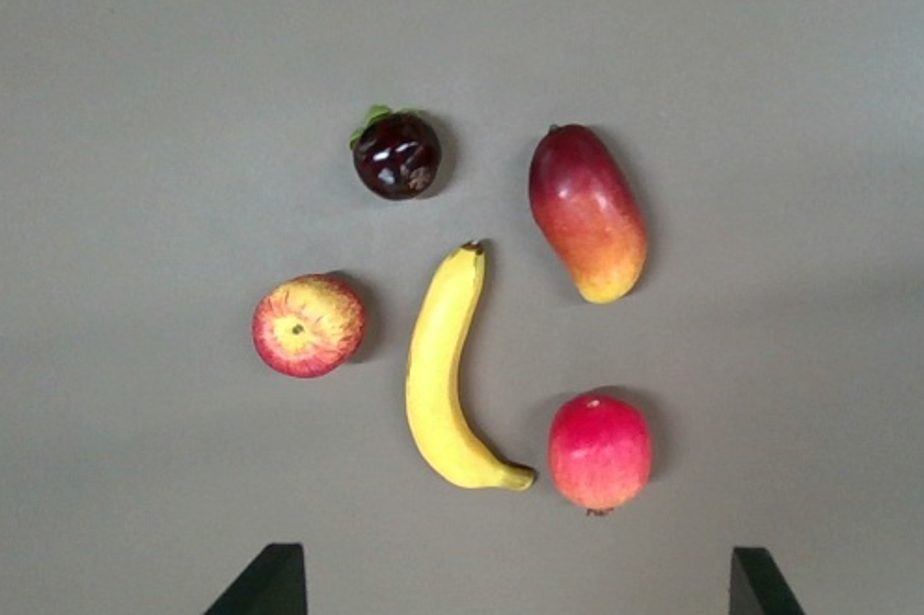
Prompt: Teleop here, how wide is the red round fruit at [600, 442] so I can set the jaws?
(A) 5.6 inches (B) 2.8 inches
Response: (B) 2.8 inches

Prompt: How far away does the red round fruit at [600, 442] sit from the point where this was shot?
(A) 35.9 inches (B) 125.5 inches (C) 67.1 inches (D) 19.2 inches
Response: (D) 19.2 inches

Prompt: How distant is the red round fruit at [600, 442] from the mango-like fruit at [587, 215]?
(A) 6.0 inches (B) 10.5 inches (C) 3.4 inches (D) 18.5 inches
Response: (A) 6.0 inches

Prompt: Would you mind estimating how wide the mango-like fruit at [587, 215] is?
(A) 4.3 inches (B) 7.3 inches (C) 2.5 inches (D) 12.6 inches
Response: (C) 2.5 inches

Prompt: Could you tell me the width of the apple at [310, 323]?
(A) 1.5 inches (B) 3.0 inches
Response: (B) 3.0 inches

